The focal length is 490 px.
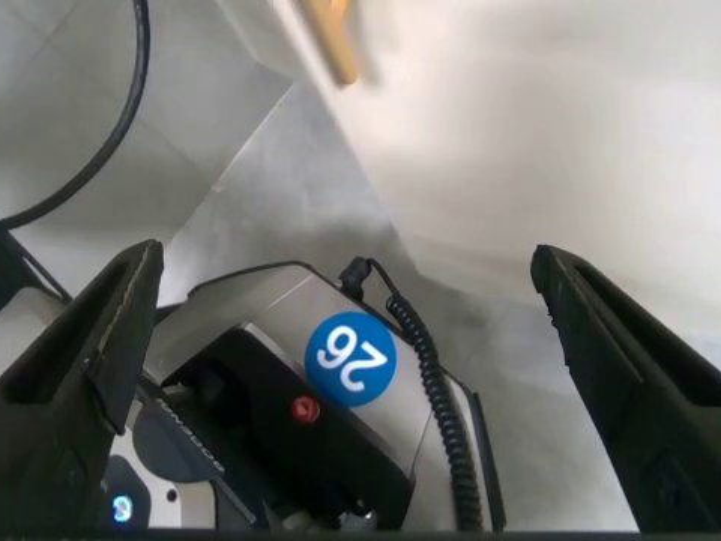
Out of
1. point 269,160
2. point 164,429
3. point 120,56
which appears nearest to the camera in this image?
point 164,429

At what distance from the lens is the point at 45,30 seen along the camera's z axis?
0.540 metres

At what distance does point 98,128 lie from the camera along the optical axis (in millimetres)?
661

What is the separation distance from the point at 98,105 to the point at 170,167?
0.166 metres

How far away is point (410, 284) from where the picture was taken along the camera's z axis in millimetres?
743

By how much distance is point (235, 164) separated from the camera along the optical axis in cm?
88.1

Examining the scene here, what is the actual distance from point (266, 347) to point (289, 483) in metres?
0.171

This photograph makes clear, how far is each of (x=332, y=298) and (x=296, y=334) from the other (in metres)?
0.068

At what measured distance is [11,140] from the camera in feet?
1.924

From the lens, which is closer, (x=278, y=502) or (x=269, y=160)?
(x=278, y=502)

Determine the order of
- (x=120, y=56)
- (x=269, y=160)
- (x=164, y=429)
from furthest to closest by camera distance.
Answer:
1. (x=269, y=160)
2. (x=120, y=56)
3. (x=164, y=429)

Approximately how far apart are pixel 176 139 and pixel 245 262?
23.3cm

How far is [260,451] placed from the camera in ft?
1.961

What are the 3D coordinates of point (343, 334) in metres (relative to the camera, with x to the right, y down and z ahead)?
(-0.024, 0.081, 0.622)

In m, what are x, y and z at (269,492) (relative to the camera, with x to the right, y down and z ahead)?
(-0.095, 0.229, 0.496)

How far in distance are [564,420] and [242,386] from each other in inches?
16.28

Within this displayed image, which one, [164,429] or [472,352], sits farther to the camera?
[472,352]

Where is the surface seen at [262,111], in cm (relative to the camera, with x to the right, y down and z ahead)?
(-17.7, -28.3, 85.7)

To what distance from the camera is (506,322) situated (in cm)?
69.3

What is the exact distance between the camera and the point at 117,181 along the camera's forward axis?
0.737 meters

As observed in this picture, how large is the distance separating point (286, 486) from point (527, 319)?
383mm

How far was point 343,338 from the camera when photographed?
622mm
